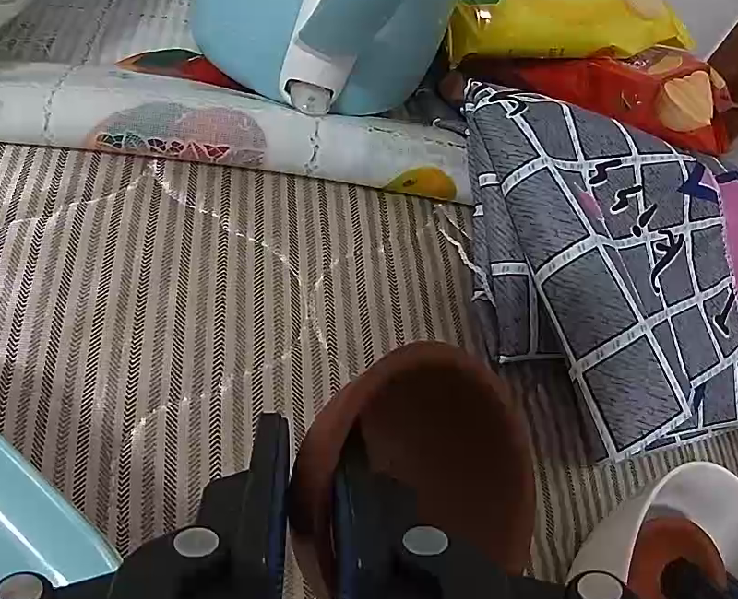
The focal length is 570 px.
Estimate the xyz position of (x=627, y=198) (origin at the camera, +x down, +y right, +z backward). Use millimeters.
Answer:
(-53, 141, -282)

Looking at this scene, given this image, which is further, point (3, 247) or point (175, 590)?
point (3, 247)

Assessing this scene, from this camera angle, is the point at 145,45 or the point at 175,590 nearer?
the point at 175,590

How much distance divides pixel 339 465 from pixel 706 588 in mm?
187

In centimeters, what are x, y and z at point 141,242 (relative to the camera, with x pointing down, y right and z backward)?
(-2.4, -9.4, -22.2)

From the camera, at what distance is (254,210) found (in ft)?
0.831

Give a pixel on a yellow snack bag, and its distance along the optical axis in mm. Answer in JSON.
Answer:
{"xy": [564, 6], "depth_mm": 316}

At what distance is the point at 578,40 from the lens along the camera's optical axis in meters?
0.320

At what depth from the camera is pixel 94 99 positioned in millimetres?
218

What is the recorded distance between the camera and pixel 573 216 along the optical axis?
0.774 ft

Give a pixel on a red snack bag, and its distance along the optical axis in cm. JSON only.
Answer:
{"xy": [636, 88], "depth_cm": 31.4}

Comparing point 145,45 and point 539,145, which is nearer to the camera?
point 539,145

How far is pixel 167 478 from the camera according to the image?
0.178 meters

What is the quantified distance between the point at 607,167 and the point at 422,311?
12.7 centimetres

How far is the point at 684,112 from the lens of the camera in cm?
29.6

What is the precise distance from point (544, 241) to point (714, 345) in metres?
0.151

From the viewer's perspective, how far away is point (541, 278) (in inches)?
9.50

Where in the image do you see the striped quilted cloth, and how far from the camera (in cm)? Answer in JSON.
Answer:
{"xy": [37, 273], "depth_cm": 19.6}

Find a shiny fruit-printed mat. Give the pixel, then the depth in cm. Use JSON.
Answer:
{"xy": [37, 107], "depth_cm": 20.7}

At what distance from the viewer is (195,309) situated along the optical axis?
216 mm

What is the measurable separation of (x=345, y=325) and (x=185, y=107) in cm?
12.0
